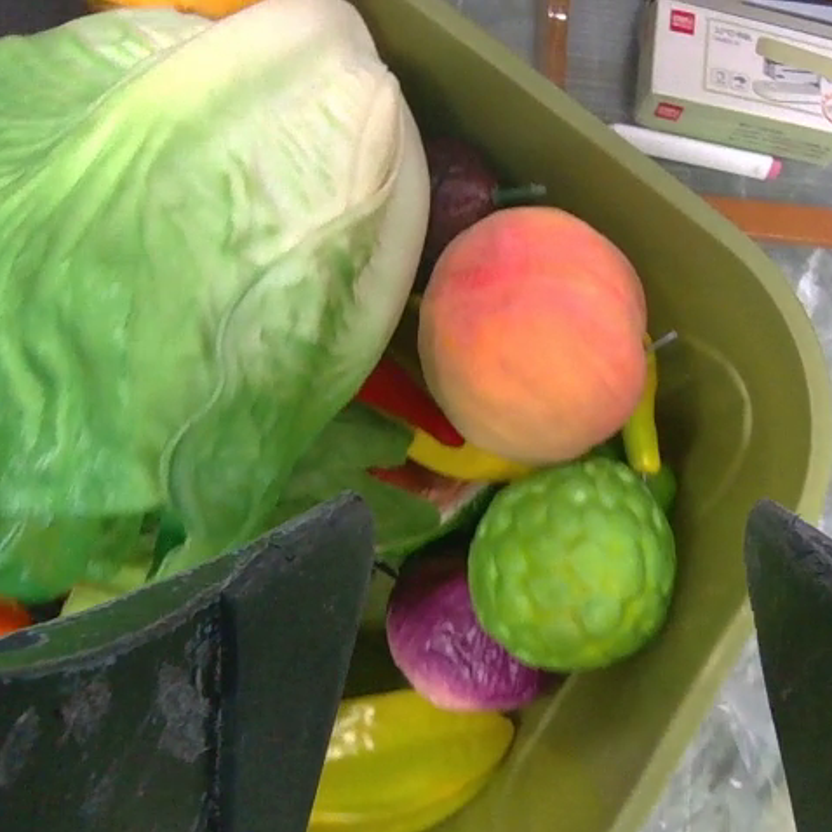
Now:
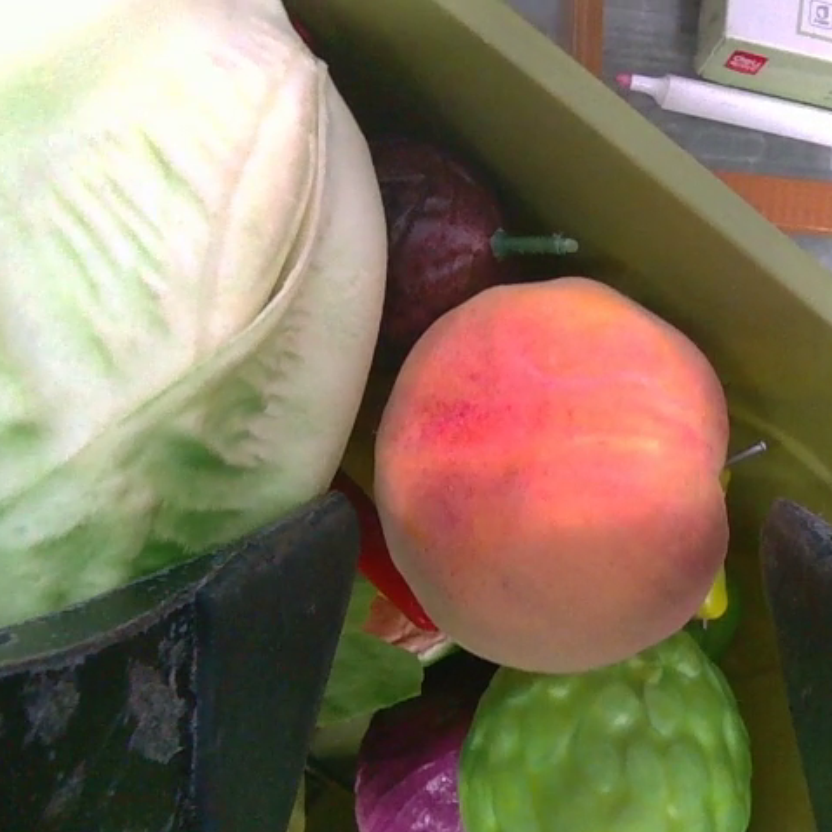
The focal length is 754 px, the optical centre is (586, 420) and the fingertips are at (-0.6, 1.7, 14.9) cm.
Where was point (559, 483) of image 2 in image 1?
[538, 308]
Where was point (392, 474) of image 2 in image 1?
[432, 313]
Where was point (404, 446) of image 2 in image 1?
[440, 296]
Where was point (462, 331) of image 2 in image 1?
[477, 230]
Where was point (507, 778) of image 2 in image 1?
[505, 542]
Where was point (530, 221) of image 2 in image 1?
[516, 184]
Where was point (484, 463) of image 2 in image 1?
[490, 299]
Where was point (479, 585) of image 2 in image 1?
[489, 374]
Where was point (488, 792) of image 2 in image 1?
[492, 558]
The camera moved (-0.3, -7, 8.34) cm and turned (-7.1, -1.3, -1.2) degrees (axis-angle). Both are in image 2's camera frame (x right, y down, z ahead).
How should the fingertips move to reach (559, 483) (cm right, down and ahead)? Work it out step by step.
Same point in image 1: (538, 308)
Lens distortion: small
Without the rotation = (538, 308) rotated by (7.1, 1.3, 1.2) degrees = (558, 210)
Disparity in y = 210 - 483 = -273 px
Pixels from centre = 210 - 420 = -210 px
Depth = (focal length × move down - pixels from centre × move ahead) / disparity = (754 × (-7) - (-210) × 8.34) / (-273) = (-5278 - (-1751.4)) / (-273) = -3526.6 / (-273) = 12.9 cm
Right of the camera = (x - centre x) × depth / focal length = (559 - 586) × 12.9 / 754 = -0.5 cm
Down from the camera = (y - centre y) × depth / focal length = (483 - 420) × 12.9 / 754 = 1.1 cm
From the fingertips = (right, down, depth) - fingertips = (-0.5, 1.1, 12.9) - (-0.6, 1.7, 14.9) = (0.1, -0.6, -2.0) cm
Between the fingers? no
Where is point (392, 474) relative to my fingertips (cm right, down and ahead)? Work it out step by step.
Same point in image 1: (432, 313)
Lens distortion: small
Without the rotation = (432, 313) rotated by (7.1, 1.3, 1.2) degrees = (449, 213)
Disparity in y = 213 - 474 = -261 px
Pixels from centre = 213 - 420 = -207 px
Depth = (focal length × move down - pixels from centre × move ahead) / disparity = (754 × (-7) - (-207) × 8.34) / (-261) = (-5278 - (-1726.38)) / (-261) = -3551.62 / (-261) = 13.6 cm
Right of the camera = (x - centre x) × depth / focal length = (392 - 586) × 13.6 / 754 = -3.5 cm
Down from the camera = (y - centre y) × depth / focal length = (474 - 420) × 13.6 / 754 = 1.0 cm
From the fingertips = (right, down, depth) - fingertips = (-3.5, 1.0, 13.6) - (-0.6, 1.7, 14.9) = (-2.9, -0.7, -1.3) cm
Between the fingers? maybe
